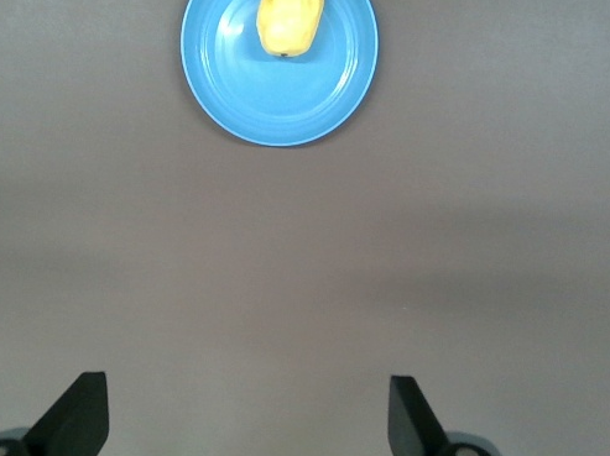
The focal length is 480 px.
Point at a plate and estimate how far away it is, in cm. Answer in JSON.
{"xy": [269, 99], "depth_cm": 51.1}
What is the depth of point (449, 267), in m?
0.56
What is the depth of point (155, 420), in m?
0.62
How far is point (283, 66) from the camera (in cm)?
50.4
